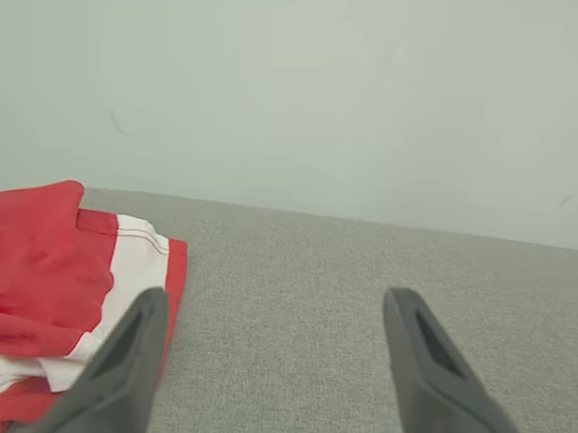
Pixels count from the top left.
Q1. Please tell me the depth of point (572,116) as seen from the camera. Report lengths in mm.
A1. 631

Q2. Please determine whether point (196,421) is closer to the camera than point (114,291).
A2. yes

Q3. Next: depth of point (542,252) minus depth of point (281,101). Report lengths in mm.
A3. -143

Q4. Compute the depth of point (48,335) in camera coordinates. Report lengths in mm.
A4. 240

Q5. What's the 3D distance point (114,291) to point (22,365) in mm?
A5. 80

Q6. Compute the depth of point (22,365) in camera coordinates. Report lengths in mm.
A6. 245

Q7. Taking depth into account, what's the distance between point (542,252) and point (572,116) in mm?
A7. 226

